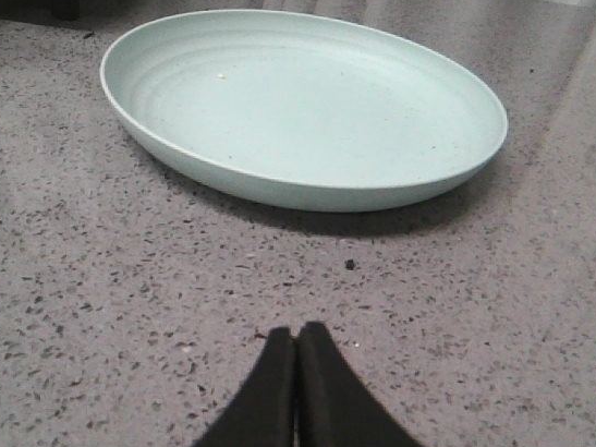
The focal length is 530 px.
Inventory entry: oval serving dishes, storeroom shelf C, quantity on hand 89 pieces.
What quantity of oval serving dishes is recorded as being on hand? 89 pieces
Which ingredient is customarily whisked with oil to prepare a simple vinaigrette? Vinegar
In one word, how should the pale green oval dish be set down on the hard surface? Gently
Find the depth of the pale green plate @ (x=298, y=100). 11.8 in.
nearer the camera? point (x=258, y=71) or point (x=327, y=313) Point (x=327, y=313).
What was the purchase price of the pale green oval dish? The price cannot be determined from the photo.
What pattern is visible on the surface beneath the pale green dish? Dark and light speckles
